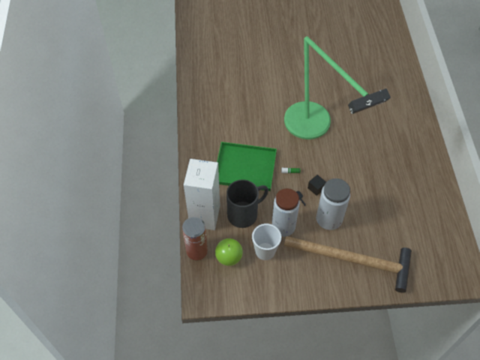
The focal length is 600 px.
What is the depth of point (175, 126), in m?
2.86
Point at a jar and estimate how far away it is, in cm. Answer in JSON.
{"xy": [333, 204], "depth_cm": 142.1}
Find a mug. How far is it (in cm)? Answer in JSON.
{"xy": [242, 197], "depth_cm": 155.2}
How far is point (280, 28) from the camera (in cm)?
192.4
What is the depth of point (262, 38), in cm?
189.8
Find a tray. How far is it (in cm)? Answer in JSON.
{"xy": [246, 163], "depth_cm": 163.6}
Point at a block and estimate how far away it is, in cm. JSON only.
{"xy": [316, 184], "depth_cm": 156.4}
